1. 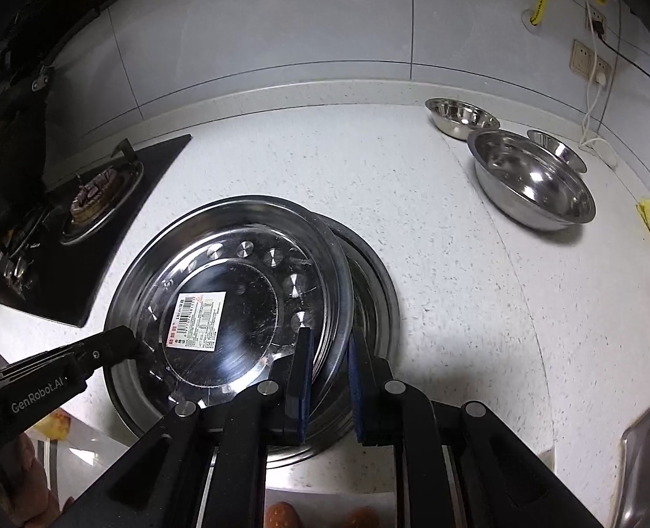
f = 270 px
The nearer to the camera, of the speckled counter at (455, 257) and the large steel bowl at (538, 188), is the speckled counter.
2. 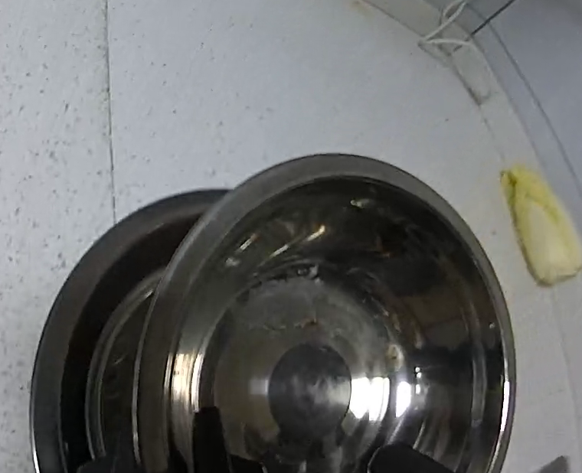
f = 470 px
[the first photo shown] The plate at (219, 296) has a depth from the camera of 16cm.
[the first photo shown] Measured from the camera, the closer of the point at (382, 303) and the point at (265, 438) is the point at (265, 438).
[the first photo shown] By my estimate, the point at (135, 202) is 32cm from the camera.
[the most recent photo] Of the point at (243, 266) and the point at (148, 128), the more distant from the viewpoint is the point at (148, 128).
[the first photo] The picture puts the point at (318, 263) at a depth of 16cm.
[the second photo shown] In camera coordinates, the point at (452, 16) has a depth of 63cm.
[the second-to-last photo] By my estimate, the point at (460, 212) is 26cm from the camera.
